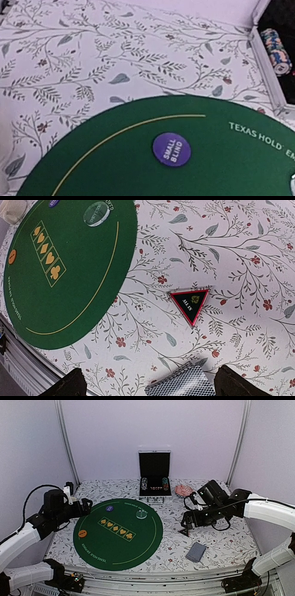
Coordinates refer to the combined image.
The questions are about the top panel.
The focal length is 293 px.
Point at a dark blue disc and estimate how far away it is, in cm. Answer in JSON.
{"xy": [169, 150], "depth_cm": 35.2}
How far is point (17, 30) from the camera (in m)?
0.411
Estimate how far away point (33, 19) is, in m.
0.436
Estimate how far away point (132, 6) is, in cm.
53.0
